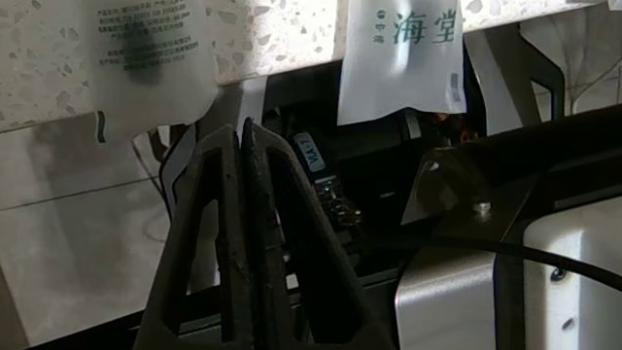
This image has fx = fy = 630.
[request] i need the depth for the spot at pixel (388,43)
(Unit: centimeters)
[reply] 18.4 cm from the camera.
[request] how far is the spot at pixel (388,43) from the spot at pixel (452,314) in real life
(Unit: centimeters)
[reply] Estimated: 19.0 cm.
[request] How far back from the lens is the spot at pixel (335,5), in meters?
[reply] Approximately 0.191 m.
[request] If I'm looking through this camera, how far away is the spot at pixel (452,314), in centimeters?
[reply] I'd say 33.4 cm.
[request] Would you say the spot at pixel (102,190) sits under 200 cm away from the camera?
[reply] yes
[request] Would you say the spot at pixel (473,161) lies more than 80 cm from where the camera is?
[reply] no
